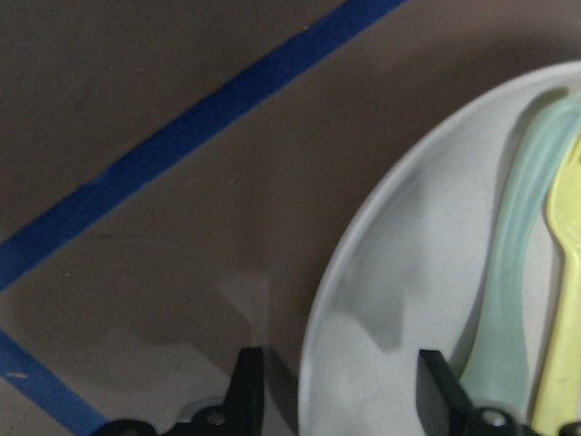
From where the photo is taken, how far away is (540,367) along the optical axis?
0.200 metres

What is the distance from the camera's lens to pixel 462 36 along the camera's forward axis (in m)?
0.156

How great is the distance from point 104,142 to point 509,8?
0.464 ft

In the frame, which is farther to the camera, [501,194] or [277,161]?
[501,194]

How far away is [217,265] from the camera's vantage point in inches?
6.05

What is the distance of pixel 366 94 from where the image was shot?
151 millimetres

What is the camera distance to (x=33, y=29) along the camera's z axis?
0.387ft

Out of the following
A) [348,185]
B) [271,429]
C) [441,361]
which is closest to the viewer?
[271,429]

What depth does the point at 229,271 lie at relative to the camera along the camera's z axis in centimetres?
15.5

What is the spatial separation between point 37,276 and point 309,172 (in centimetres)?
8.9

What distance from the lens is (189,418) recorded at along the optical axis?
0.160 m

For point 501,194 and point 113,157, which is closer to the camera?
point 113,157

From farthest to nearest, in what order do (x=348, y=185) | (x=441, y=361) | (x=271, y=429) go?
1. (x=348, y=185)
2. (x=441, y=361)
3. (x=271, y=429)

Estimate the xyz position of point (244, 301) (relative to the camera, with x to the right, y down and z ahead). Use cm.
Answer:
(-1.6, 2.9, 16.0)

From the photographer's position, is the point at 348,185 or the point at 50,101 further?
the point at 348,185

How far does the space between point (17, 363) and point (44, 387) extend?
11mm

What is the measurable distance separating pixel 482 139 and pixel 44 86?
13.9 cm

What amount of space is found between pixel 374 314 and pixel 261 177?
0.211 ft

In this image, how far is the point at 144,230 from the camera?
0.143 m

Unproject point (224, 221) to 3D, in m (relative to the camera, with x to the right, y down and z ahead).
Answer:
(-0.021, 0.001, 0.150)

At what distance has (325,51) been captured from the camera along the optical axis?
144 millimetres

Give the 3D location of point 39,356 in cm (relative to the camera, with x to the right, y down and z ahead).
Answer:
(-7.7, 4.2, 14.0)

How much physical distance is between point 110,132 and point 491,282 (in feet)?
0.478
